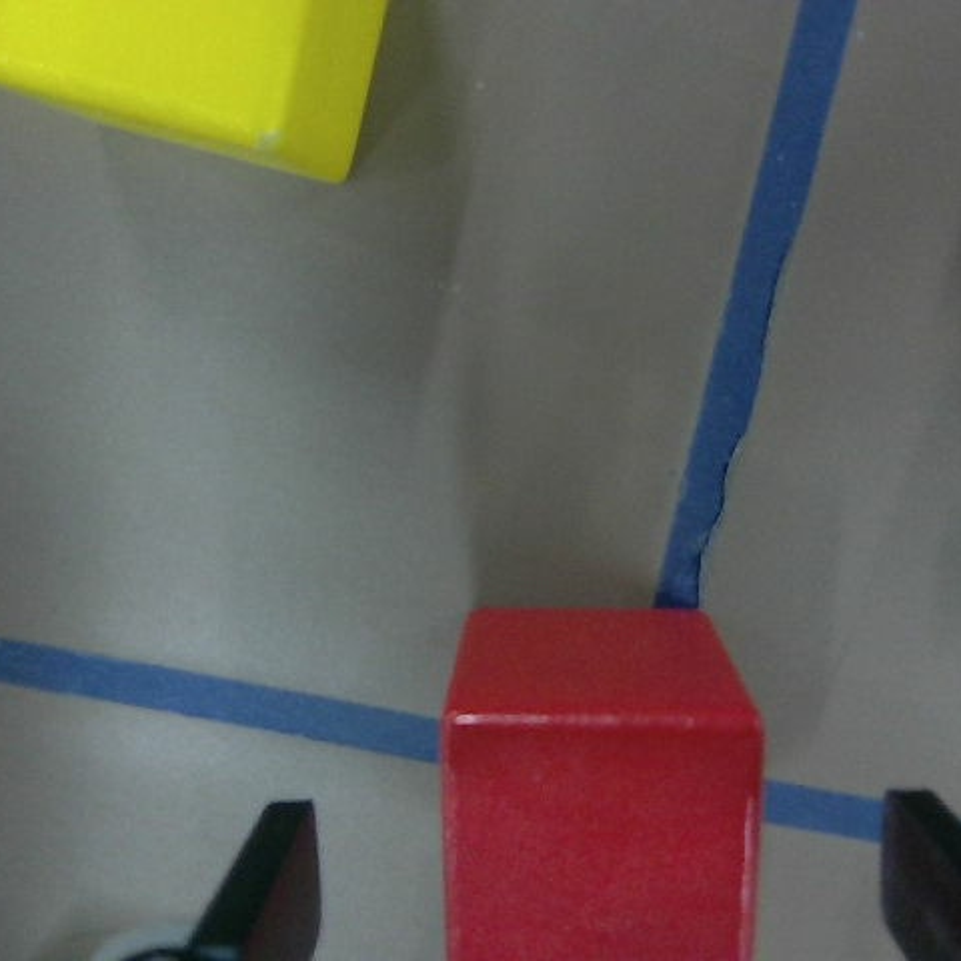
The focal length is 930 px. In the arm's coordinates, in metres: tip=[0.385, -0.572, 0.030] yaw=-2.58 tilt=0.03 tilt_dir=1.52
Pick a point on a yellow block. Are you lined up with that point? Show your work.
Yellow block: pixel (261, 81)
Where the gripper would land: (593, 815)
Offset right in the image ≈ -0.043 m
Offset up in the image ≈ 0.116 m
Image right, in the arm's axes = (cos(yaw), sin(yaw)) = (cos(-2.58), sin(-2.58)) = (-0.846, -0.533)
Image up, in the arm's axes = (-sin(yaw), cos(yaw)) = (0.533, -0.846)
Move = offset right · image right + offset up · image up = -0.043 · (-0.846, -0.533) + 0.116 · (0.533, -0.846) = (0.098, -0.075) m
Goal = tip + move = (0.385, -0.572) + (0.098, -0.075) = (0.483, -0.647) m
Distance to move = √(0.098² + (-0.075)²) = 0.123 m
Lined up (within 0.02 m)? 0.123 ≥ 0.02, so no
